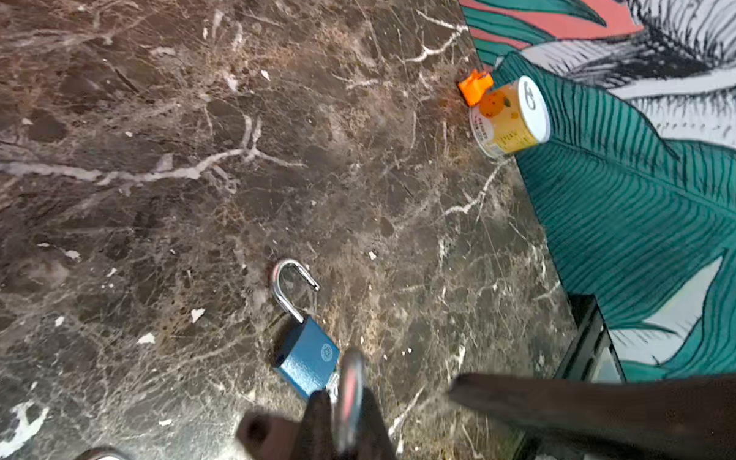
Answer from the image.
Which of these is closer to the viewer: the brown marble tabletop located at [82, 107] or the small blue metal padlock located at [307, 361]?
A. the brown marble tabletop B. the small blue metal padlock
A. the brown marble tabletop

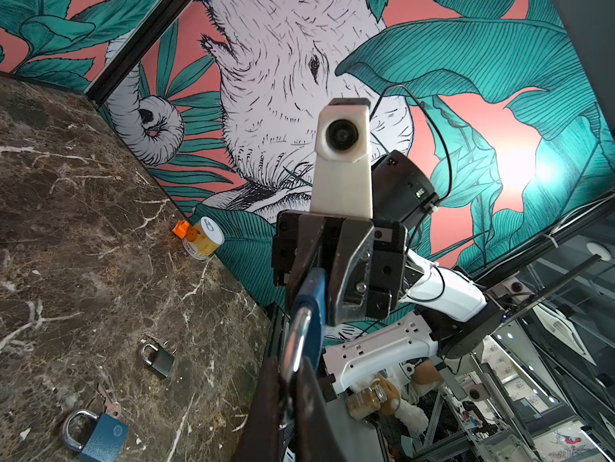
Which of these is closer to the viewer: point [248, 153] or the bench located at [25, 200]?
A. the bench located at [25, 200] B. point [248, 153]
A. the bench located at [25, 200]

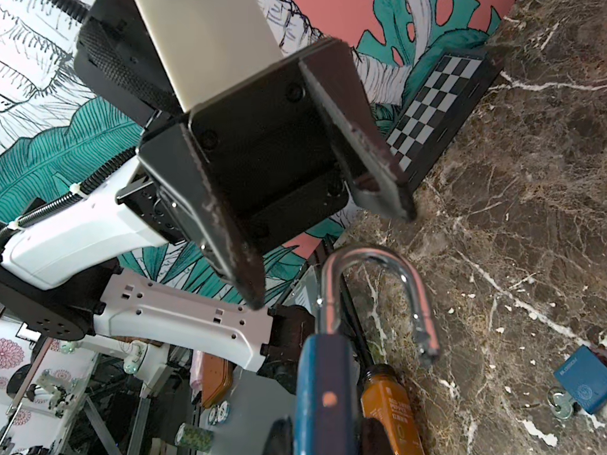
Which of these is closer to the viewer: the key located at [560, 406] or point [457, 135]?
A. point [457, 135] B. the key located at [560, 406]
B. the key located at [560, 406]

